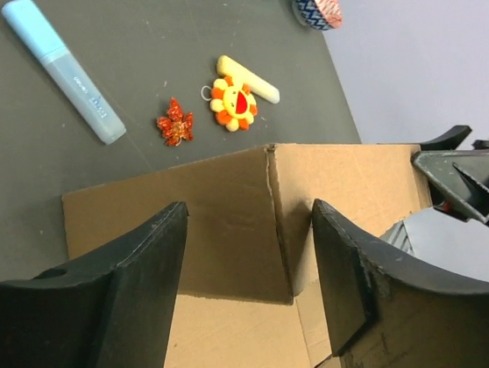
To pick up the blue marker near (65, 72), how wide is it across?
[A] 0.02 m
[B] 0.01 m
[A] 0.02 m
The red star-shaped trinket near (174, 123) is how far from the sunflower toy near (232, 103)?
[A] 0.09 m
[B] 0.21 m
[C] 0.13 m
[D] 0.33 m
[A] 0.09 m
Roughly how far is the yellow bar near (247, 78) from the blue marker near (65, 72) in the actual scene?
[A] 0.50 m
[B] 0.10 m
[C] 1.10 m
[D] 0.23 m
[D] 0.23 m
